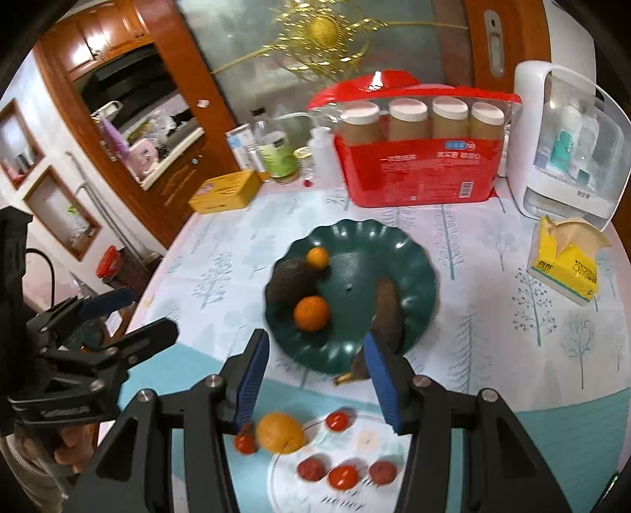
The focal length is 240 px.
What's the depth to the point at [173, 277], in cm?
48.7 cm.

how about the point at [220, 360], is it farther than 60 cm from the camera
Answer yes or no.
No.

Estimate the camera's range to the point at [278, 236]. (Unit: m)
0.456 m.

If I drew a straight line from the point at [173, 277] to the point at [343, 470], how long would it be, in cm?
50.6 cm.

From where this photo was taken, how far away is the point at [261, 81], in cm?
44.1 cm.

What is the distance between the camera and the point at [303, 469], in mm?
203 mm.

